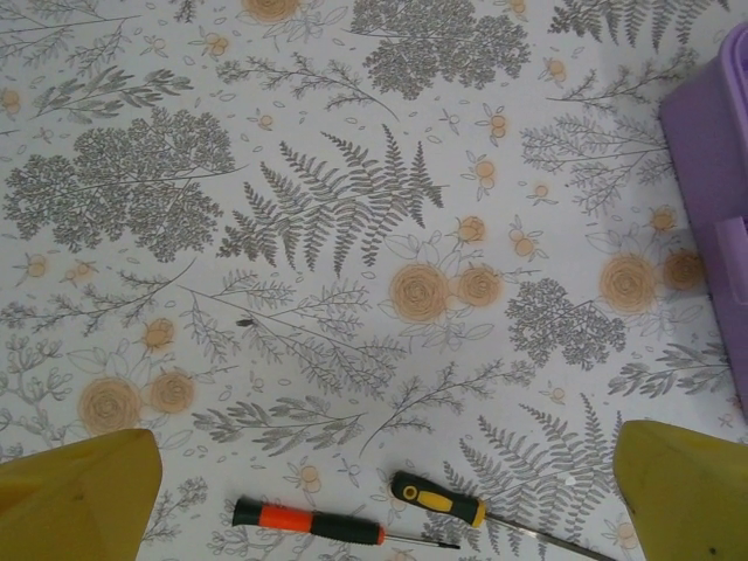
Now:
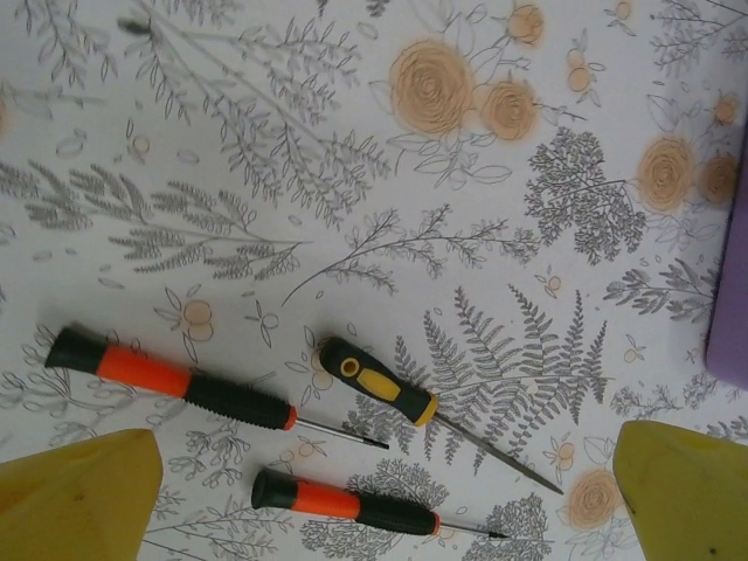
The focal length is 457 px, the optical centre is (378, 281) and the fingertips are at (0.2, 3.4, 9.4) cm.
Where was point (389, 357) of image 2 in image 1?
[442, 478]
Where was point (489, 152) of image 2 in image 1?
[472, 318]
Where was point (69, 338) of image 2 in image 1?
[241, 505]
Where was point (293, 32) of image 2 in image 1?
[326, 293]
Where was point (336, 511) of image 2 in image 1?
out of view
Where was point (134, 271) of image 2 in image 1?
[269, 456]
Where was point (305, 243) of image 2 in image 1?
[364, 414]
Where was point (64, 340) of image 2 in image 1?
[239, 507]
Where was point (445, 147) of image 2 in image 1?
[439, 325]
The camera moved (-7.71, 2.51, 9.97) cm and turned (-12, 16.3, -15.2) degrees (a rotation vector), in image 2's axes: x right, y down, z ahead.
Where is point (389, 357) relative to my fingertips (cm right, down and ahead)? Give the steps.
Match in image 1: (442, 478)
Lens distortion: small
Without the rotation = (442, 478) rotated by (12, -16.3, 15.2) degrees = (273, 367)
Parallax in x = 273 - 389 = -116 px
Pixels from centre = 273 - 378 = -105 px
Depth = (focal length * move right - pixels from centre * move ahead) / parallax = (457 * (-7.71) - (-105) * 9.97) / (-116) = (-3523.47 - (-1046.85)) / (-116) = -2476.62 / (-116) = 21.4 cm
Right of the camera = (x - centre x) * depth / focal length = (389 - 378) * 21.4 / 457 = 0.5 cm
Down from the camera = (y - centre y) * depth / focal length = (357 - 281) * 21.4 / 457 = 3.6 cm
Offset = (right, down, depth) - fingertips = (0.5, 3.6, 21.4) - (0.2, 3.4, 9.4) = (0.3, 0.2, 12.0) cm
If I closed now, would that point be between the fingertips? no
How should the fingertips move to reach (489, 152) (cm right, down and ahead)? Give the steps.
Match in image 1: (472, 318)
Lens distortion: small
Without the rotation = (472, 318) rotated by (12, -16.3, 15.2) degrees = (342, 228)
Parallax in x = 342 - 489 = -147 px
Pixels from centre = 342 - 378 = -36 px
Depth = (focal length * move right - pixels from centre * move ahead) / parallax = (457 * (-7.71) - (-36) * 9.97) / (-147) = (-3523.47 - (-358.92)) / (-147) = -3164.55 / (-147) = 21.5 cm
Right of the camera = (x - centre x) * depth / focal length = (489 - 378) * 21.5 / 457 = 5.2 cm
Down from the camera = (y - centre y) * depth / focal length = (152 - 281) * 21.5 / 457 = -6.1 cm
Offset = (right, down, depth) - fingertips = (5.2, -6.1, 21.5) - (0.2, 3.4, 9.4) = (5.0, -9.5, 12.1) cm
If I closed now, would that point be between the fingertips? no
